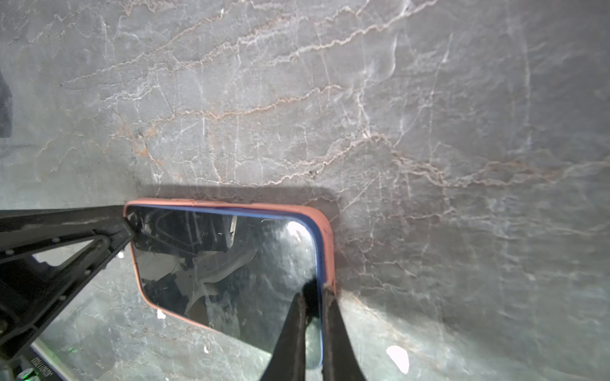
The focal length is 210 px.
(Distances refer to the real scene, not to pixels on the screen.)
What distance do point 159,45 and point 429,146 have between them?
0.16 m

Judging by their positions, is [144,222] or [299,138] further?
[144,222]

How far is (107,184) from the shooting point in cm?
17.4

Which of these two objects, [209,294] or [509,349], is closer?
[509,349]

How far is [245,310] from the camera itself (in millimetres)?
117

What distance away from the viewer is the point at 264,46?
0.10 m

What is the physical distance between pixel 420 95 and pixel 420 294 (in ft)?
0.25

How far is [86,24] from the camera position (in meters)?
0.15

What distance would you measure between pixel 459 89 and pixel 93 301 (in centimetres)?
33.7

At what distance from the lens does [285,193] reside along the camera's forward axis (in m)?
0.11

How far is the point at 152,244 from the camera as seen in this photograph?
0.14 meters

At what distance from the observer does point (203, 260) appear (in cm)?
12.5

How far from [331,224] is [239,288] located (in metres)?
0.06

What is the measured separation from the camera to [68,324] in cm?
25.0

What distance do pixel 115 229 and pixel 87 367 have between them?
0.24 meters

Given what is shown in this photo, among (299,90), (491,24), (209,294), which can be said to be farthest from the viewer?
(209,294)

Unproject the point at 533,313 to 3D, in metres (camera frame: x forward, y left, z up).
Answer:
(0.079, -0.081, -0.045)

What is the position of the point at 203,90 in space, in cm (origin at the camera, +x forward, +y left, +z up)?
(12.2, 6.2, 4.9)

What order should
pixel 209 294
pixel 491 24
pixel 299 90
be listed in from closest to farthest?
pixel 491 24 < pixel 299 90 < pixel 209 294

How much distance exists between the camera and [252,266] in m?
0.11

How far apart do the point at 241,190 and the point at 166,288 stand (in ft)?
0.29

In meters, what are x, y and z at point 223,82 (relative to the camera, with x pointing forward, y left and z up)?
(0.116, 0.048, 0.051)
